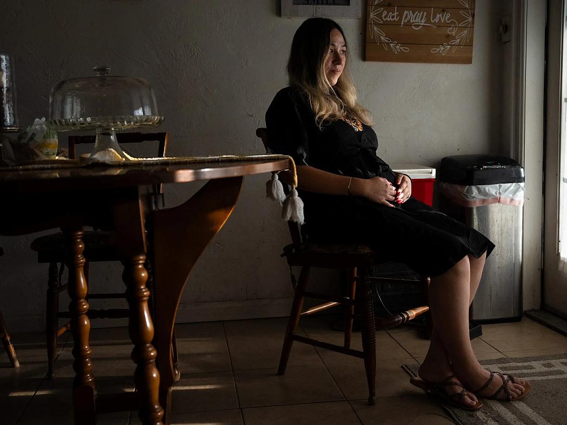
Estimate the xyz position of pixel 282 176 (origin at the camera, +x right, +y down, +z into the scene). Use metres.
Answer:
(0.00, -0.13, 2.00)

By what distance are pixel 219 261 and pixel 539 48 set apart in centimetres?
196

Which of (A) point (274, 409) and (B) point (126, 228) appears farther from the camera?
(A) point (274, 409)

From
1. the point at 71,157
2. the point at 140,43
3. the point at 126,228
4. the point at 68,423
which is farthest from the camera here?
the point at 140,43

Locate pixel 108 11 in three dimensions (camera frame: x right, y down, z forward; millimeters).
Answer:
(-839, -969, 2711)

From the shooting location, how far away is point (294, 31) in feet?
9.41

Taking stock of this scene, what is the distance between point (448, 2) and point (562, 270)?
148 centimetres

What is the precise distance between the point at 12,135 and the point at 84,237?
0.82 m

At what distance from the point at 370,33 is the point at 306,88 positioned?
0.92 m

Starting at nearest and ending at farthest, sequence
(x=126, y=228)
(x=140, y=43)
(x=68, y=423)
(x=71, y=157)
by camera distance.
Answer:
(x=126, y=228), (x=68, y=423), (x=71, y=157), (x=140, y=43)

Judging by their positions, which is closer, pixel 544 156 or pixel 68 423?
pixel 68 423

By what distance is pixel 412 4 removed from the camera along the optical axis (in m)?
2.90

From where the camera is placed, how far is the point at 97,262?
2.86 metres

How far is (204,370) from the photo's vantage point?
7.62 ft

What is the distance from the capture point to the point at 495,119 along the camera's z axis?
310cm

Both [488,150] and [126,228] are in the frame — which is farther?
[488,150]

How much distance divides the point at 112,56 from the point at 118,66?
0.18 ft

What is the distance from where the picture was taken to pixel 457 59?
9.83 ft

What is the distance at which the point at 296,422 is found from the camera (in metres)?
1.86

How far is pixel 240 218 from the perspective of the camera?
9.69ft

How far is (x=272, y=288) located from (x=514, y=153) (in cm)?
145

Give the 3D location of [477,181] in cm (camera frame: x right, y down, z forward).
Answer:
(92, -15, 272)

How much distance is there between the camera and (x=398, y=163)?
3.02 m
